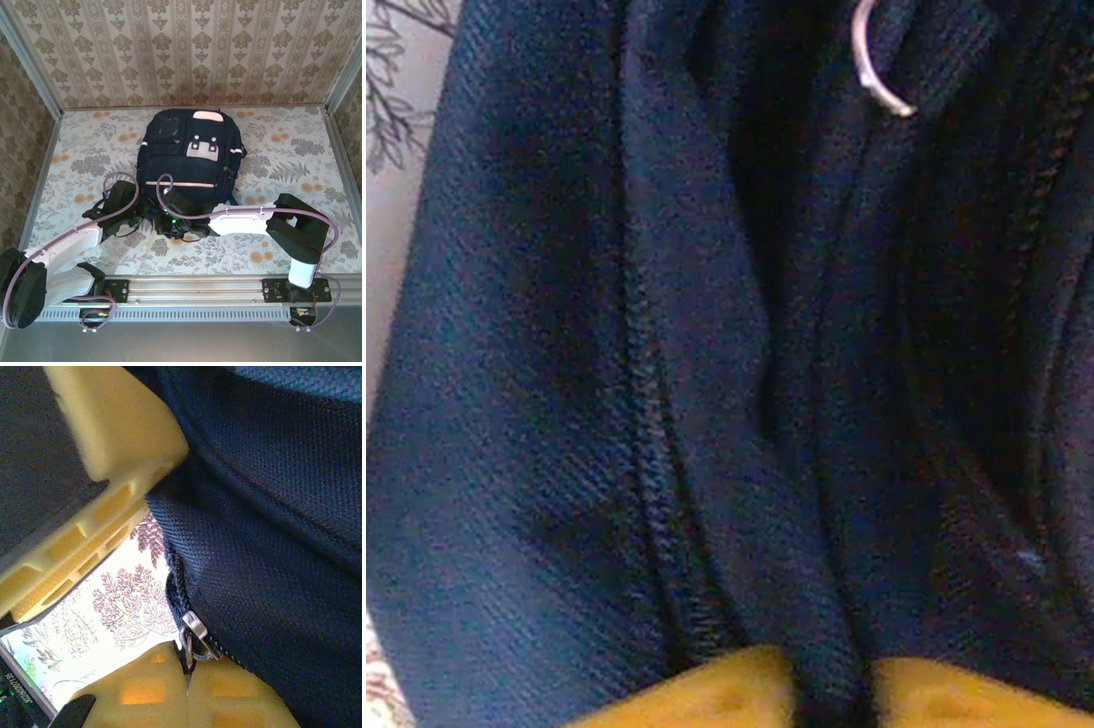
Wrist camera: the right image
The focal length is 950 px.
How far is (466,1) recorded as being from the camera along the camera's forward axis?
103mm

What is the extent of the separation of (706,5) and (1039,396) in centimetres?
6.4

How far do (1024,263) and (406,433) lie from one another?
3.03 inches

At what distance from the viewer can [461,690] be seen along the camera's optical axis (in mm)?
116

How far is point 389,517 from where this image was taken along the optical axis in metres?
0.117

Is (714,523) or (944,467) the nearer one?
(714,523)

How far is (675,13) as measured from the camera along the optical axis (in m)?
0.101

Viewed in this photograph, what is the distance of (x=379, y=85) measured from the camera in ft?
0.381

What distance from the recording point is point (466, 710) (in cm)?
11.7

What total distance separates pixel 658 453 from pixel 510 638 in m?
0.028

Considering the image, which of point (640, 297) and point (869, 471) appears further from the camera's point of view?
point (869, 471)

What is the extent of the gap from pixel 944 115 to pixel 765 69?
2.3 cm

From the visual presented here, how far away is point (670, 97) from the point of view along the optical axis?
0.102 metres

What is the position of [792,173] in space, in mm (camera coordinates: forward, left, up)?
(113, -8, 23)

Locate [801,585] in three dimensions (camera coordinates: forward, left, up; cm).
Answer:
(9.6, -0.7, -2.2)

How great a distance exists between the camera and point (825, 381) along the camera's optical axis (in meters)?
0.117

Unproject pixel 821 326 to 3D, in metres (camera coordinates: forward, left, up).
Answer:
(0.115, -0.011, 0.005)

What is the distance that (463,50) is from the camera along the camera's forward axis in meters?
0.104

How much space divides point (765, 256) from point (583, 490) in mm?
35

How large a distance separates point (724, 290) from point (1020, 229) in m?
0.039

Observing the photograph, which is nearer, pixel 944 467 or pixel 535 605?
pixel 535 605
